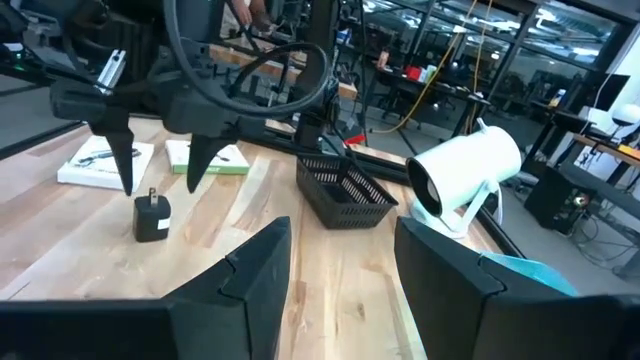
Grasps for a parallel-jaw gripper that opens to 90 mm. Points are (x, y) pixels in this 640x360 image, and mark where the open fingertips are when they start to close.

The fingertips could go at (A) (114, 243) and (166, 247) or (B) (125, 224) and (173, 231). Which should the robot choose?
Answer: B

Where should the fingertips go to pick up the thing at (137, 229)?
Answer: [[121, 221], [179, 221]]

